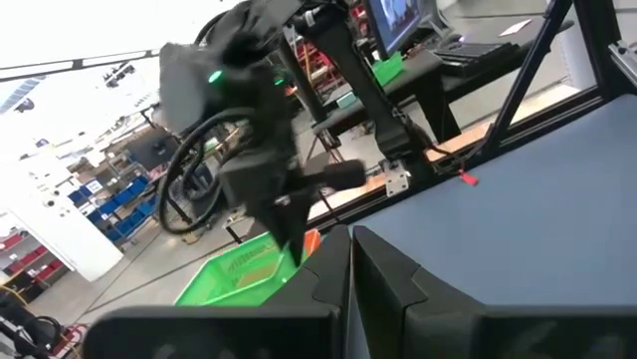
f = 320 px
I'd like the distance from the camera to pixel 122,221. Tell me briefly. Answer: Estimated at 477.0 centimeters.
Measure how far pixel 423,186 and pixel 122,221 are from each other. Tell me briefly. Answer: Around 521.2 centimeters.
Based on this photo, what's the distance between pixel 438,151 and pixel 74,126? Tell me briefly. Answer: Estimated: 502.3 centimeters.
